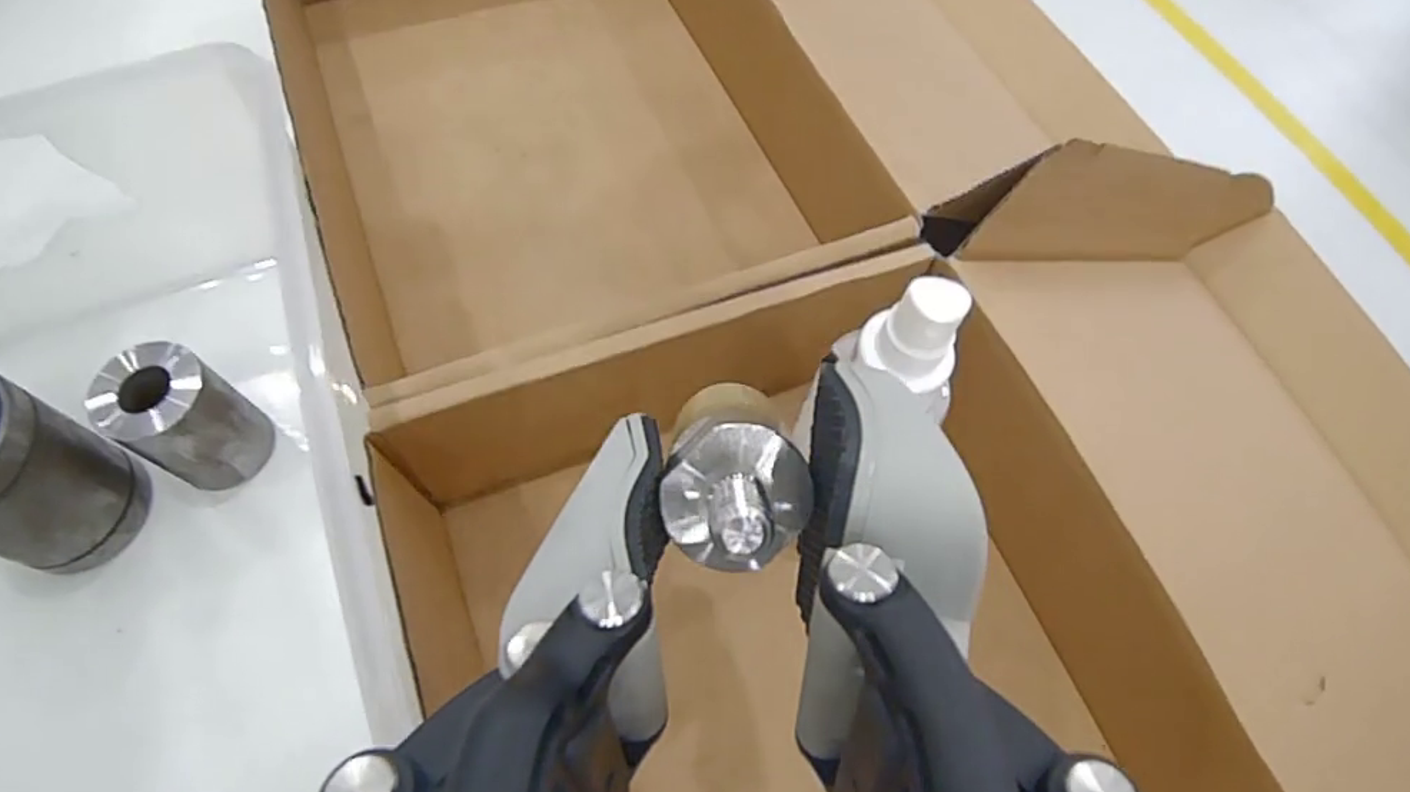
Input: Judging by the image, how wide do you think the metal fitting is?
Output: around 25 mm
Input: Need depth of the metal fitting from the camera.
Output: around 112 mm
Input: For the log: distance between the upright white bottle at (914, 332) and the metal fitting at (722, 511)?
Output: around 77 mm
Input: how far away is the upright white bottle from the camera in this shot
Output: around 165 mm
